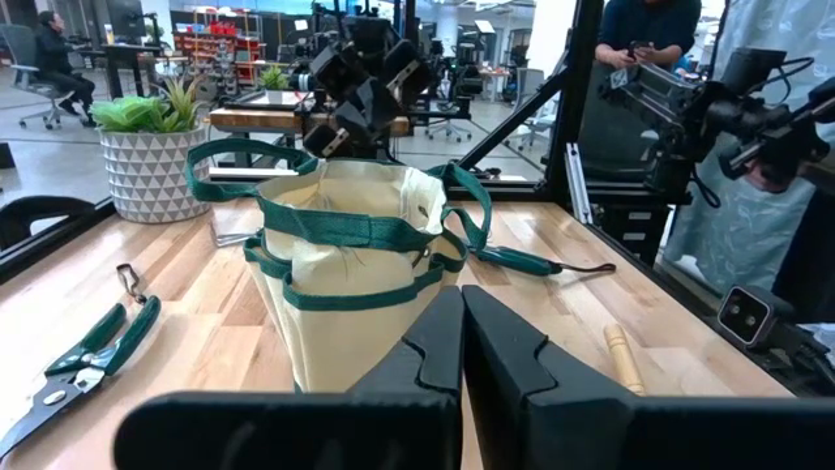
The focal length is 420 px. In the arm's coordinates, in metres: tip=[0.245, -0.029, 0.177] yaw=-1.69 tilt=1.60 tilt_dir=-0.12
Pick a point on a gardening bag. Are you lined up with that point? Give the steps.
Gardening bag: at (355, 255)
Spot straight below the gripper: below the image
Gap right in the image ≈ -0.038 m
Gap up in the image ≈ 0.072 m
Image right, in the arm's axes = (cos(yaw), sin(yaw)) = (cos(-1.69), sin(-1.69)) = (-0.119, -0.993)
Image up, in the arm's axes = (-sin(yaw), cos(yaw)) = (0.993, -0.119)
Move = gap right * image right + gap up * image up = -0.038 * (-0.119, -0.993) + 0.072 * (0.993, -0.119) = (0.076, 0.029) m
Target = tip + move = (0.245, -0.029) + (0.076, 0.029) = (0.321, 0.000) m
Length of the move = sqrt(0.076^2 + 0.029^2) = 0.081 m
Lined up (within 0.02 m)? 0.081 >= 0.02, so no
